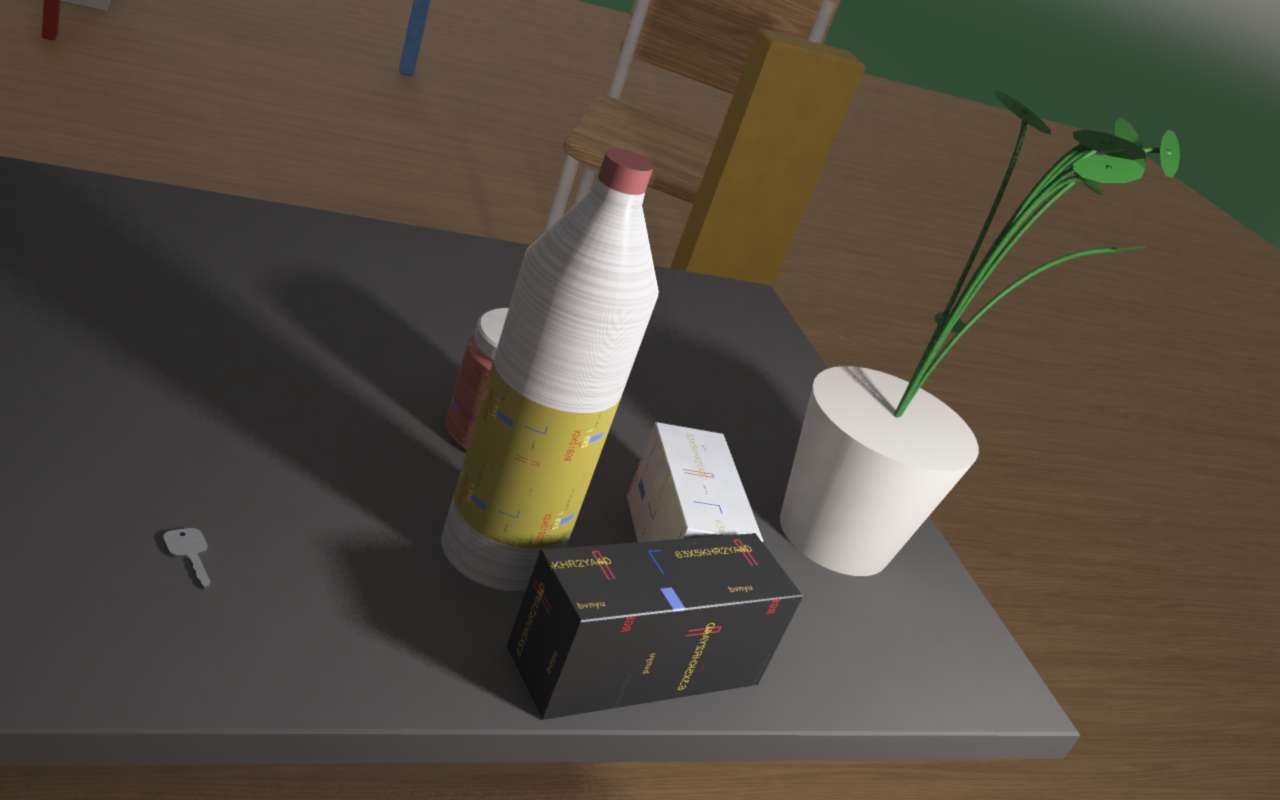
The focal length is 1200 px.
the bottle at <555, 380> camera depth: 74.6 centimeters
the box at <649, 621> camera range: 73.3 centimeters
depth separation the spot at <166, 552> to the spot at <329, 216>: 45.8 centimeters
depth to the key at <188, 550>: 76.7 centimeters
